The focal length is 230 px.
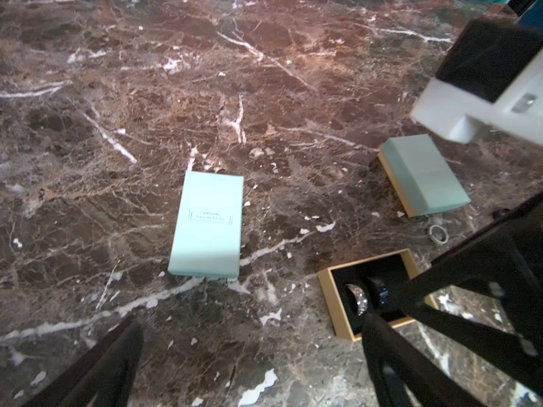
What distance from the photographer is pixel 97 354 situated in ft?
0.226

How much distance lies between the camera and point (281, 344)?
0.181 meters

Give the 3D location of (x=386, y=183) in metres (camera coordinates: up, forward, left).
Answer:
(0.022, 0.271, -0.127)

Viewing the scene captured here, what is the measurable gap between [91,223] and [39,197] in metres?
0.052

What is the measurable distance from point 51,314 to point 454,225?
0.376 m

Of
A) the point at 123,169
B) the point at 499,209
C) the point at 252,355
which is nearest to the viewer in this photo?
the point at 252,355

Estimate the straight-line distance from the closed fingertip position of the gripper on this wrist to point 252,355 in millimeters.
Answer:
97

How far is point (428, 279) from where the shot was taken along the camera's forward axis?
133 millimetres

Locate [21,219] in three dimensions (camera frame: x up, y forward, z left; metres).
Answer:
(-0.012, 0.172, 0.210)

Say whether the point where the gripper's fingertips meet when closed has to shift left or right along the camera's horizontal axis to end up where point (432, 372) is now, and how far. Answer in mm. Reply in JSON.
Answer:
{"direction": "right", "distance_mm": 54}

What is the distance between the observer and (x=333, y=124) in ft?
0.958

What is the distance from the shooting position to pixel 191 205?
0.590ft

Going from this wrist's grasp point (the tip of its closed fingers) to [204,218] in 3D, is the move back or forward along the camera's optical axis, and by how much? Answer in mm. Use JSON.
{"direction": "forward", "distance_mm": 82}

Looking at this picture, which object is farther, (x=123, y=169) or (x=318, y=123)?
(x=318, y=123)

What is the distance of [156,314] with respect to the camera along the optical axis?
0.554 ft

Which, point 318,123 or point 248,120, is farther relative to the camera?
point 318,123

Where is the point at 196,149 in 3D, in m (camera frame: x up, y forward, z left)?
(0.055, 0.236, 0.081)

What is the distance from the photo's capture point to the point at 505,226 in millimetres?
103

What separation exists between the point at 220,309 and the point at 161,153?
0.153 metres

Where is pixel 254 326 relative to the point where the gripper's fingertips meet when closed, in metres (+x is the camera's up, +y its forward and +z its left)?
(-0.042, 0.085, 0.005)

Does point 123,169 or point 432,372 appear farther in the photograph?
point 123,169

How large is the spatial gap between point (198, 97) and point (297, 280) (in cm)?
22.3

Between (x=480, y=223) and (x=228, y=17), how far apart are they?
42.2 centimetres

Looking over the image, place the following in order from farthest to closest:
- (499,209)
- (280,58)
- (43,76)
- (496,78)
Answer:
(280,58), (499,209), (43,76), (496,78)

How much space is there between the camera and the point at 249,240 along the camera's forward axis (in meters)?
0.208

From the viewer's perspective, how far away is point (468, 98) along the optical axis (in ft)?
0.370

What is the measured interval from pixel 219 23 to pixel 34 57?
0.789 feet
